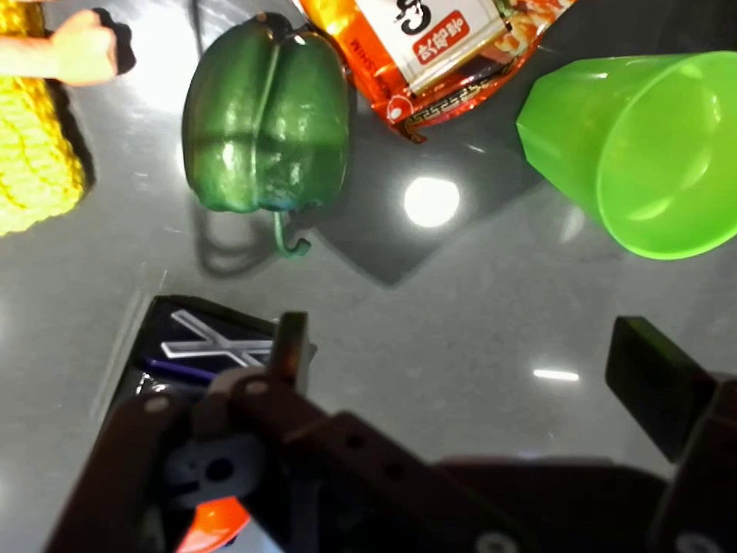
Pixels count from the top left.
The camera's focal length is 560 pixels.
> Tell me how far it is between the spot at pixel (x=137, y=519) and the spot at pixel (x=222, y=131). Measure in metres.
~0.184 metres.
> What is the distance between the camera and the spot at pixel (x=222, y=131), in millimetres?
~235 millimetres.
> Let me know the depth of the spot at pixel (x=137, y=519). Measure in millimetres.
~80 millimetres.
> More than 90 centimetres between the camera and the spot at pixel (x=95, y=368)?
No.
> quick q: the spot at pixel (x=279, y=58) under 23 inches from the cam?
Yes.
